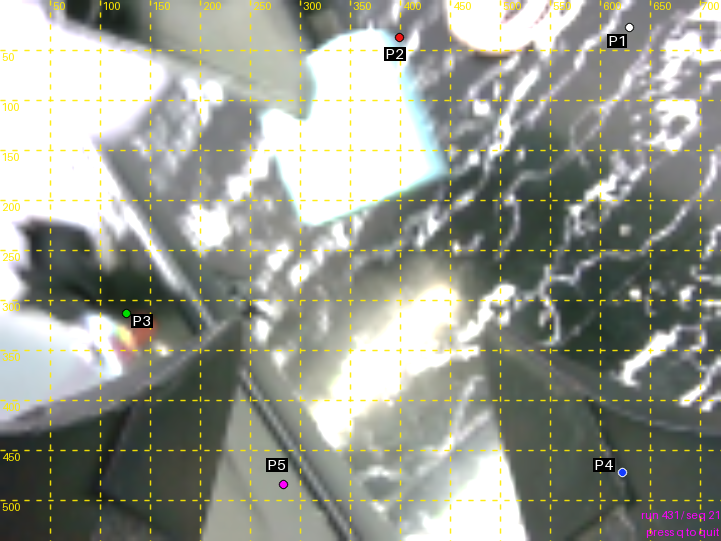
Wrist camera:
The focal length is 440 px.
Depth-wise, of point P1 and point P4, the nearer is point P4.
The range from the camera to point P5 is 389 mm.
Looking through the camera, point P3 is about 474 mm away.
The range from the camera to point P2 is 453 mm.
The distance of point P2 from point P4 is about 474 mm.
